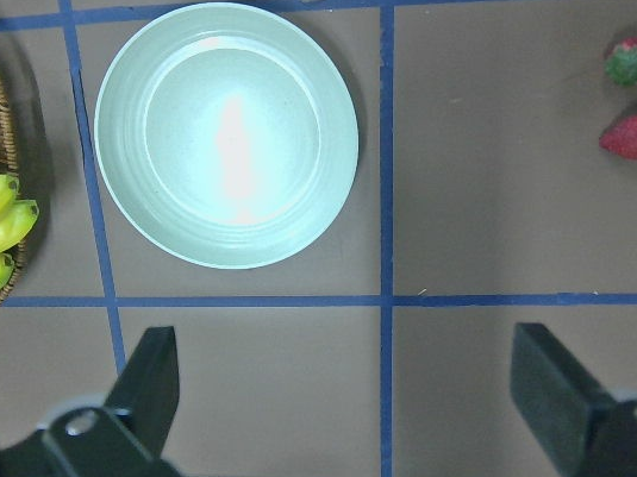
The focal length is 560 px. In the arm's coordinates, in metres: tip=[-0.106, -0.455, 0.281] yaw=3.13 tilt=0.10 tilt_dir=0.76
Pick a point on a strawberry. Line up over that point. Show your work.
Strawberry: pixel (631, 66)
Spot straight below the gripper: (351, 158)
Gap right in the image ~ 0.186 m
Gap up in the image ~ 0.062 m
Image right, in the arm's axes = (cos(yaw), sin(yaw)) = (cos(3.13), sin(3.13)) = (-1.000, 0.012)
Image up, in the arm's axes = (-sin(yaw), cos(yaw)) = (-0.012, -1.000)
Move = gap right * image right + gap up * image up = 0.186 * (-1.000, 0.012) + 0.062 * (-0.012, -1.000) = (-0.187, -0.060) m
New position = tip + move = (-0.106, -0.455) + (-0.187, -0.060) = (-0.293, -0.515) m
Distance to move = sqrt((-0.187)**2 + (-0.060)**2) = 0.196 m
Lined up before moving (within 0.02 m)? 0.196 >= 0.02, so no
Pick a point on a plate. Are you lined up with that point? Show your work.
Plate: pixel (226, 127)
Spot straight below the gripper: (351, 158)
Gap right in the image ~ -0.095 m
Gap up in the image ~ 0.021 m
Image right, in the arm's axes = (cos(yaw), sin(yaw)) = (cos(3.13), sin(3.13)) = (-1.000, 0.012)
Image up, in the arm's axes = (-sin(yaw), cos(yaw)) = (-0.012, -1.000)
Move = gap right * image right + gap up * image up = -0.095 * (-1.000, 0.012) + 0.021 * (-0.012, -1.000) = (0.095, -0.022) m
New position = tip + move = (-0.106, -0.455) + (0.095, -0.022) = (-0.011, -0.477) m
Distance to move = sqrt(0.095**2 + (-0.022)**2) = 0.098 m
Lined up (within 0.02 m)? 0.098 >= 0.02, so no
